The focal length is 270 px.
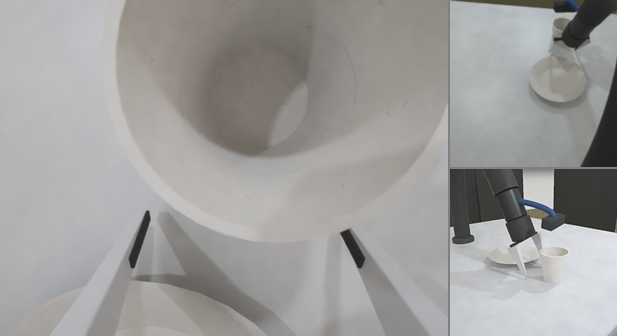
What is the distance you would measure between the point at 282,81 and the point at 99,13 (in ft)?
0.30

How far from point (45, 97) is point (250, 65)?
0.10 m

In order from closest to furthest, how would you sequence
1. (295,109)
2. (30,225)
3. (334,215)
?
(334,215) < (295,109) < (30,225)

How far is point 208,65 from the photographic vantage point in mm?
110

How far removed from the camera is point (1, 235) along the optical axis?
14.9 cm

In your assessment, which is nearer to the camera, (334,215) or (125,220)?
(334,215)

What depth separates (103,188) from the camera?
140 millimetres

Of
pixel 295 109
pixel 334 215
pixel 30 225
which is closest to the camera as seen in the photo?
pixel 334 215

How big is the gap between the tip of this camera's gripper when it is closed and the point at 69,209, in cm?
9.1

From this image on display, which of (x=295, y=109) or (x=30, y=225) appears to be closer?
(x=295, y=109)

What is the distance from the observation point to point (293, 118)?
12.4cm

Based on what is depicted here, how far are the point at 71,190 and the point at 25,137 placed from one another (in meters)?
0.04

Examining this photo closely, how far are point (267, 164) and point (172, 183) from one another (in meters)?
0.05

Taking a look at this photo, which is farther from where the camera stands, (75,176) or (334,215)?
(75,176)

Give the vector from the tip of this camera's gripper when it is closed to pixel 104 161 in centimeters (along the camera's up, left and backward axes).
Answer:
(2.5, 6.9, -0.8)

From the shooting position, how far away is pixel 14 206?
14.5cm

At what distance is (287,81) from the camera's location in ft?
0.40

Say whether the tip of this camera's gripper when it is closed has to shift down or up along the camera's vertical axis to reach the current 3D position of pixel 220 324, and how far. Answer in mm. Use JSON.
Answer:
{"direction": "down", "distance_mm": 54}

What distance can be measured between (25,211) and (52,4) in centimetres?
10.5

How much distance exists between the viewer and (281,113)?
0.12m

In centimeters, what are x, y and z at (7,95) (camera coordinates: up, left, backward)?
(3.6, 10.8, -13.5)

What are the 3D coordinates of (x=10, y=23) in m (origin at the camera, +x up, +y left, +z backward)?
(0.069, 0.102, -0.129)

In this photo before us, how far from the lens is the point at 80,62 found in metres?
0.13

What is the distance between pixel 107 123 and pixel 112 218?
0.161 ft

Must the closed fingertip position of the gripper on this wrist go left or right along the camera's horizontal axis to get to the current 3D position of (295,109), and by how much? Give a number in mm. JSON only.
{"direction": "right", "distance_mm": 24}

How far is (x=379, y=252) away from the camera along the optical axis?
102 mm

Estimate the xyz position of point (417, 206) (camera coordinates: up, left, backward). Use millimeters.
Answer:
(-19, -94, -132)
